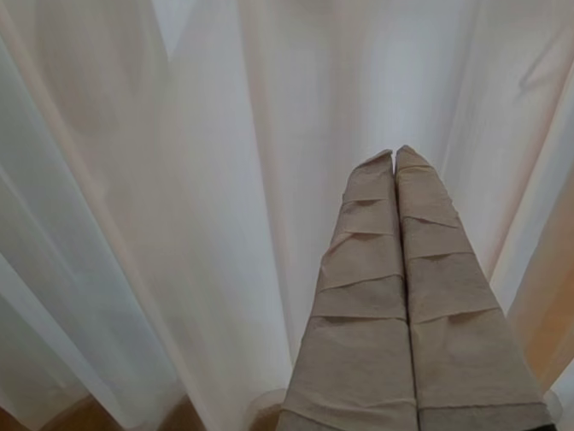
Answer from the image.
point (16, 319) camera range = 982 mm
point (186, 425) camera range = 1159 mm
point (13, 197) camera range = 762 mm
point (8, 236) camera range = 817 mm
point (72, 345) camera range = 992 mm
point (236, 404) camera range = 1062 mm
